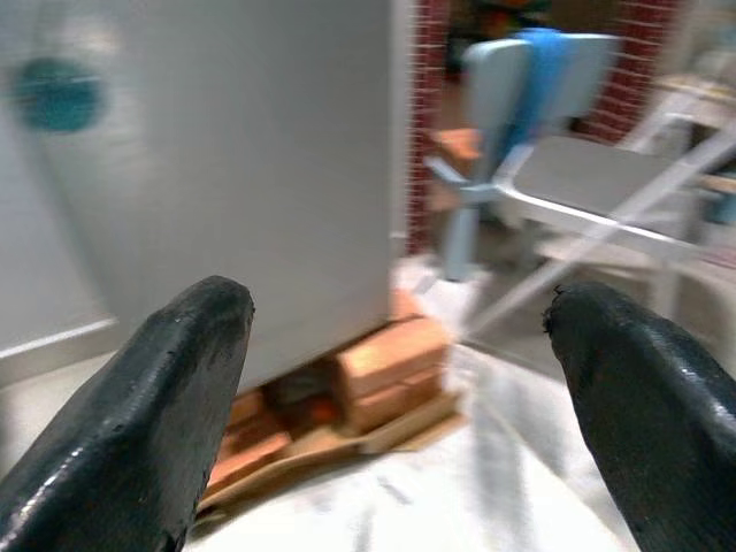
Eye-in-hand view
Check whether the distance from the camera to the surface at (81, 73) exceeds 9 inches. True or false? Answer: True.
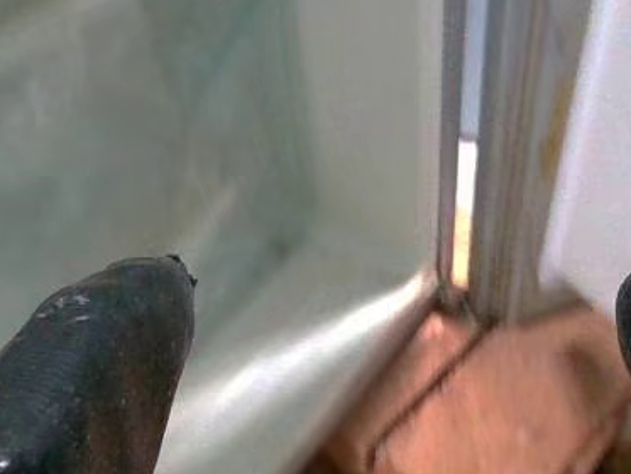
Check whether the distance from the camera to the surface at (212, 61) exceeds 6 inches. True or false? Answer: True.
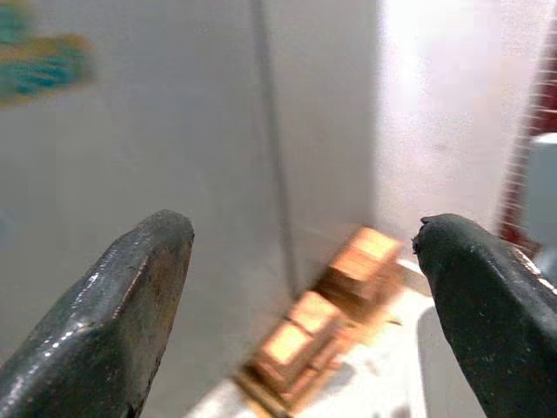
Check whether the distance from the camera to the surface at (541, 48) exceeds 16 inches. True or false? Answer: True.
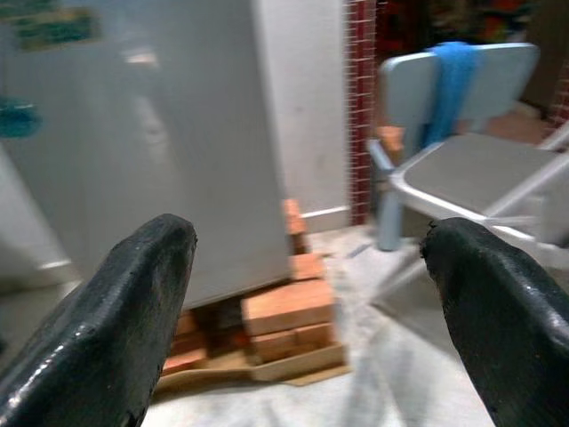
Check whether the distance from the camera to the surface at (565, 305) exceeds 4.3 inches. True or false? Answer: False.
